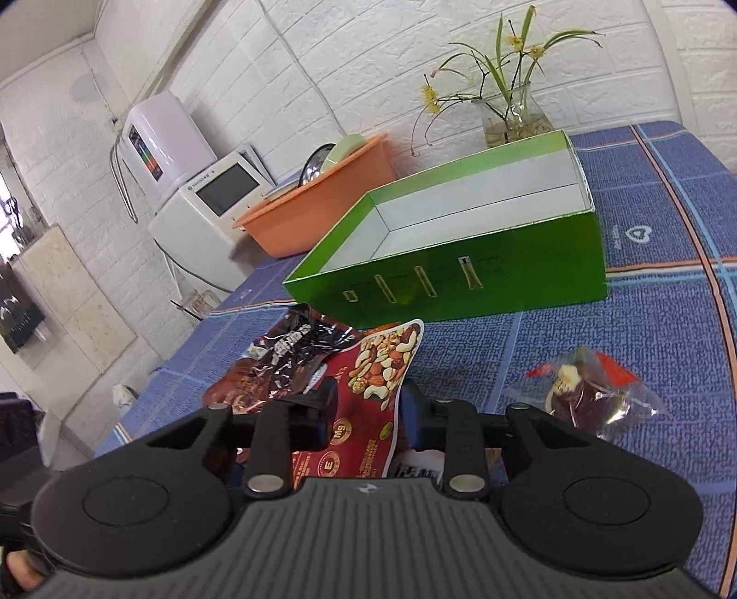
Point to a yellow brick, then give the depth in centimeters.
not found

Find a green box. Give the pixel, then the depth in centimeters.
<461, 281>, 23.7 centimetres

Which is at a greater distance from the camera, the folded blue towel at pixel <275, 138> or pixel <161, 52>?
not in view

